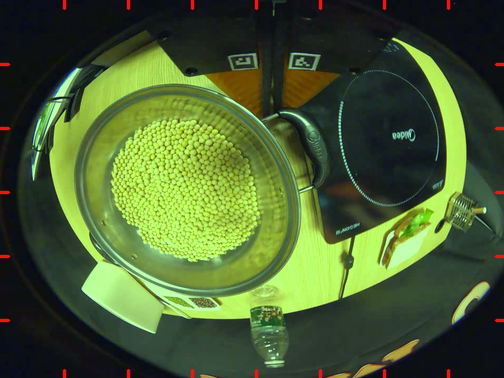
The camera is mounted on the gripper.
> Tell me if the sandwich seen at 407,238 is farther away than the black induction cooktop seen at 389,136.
yes
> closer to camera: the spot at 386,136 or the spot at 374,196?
The spot at 386,136 is closest.
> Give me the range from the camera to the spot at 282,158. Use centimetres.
11.3 cm or so.
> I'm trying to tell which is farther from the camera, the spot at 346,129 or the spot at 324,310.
The spot at 324,310 is more distant.
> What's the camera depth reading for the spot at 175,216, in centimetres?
I'd estimate 19.8 cm.
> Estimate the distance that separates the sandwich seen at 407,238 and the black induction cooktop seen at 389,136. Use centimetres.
Around 23.7 cm.
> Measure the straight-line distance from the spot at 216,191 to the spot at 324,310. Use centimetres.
Around 50.8 cm, point to point.
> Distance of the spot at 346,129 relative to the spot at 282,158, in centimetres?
~7.5 cm
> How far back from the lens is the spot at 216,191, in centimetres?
Somewhere near 18.2 cm.
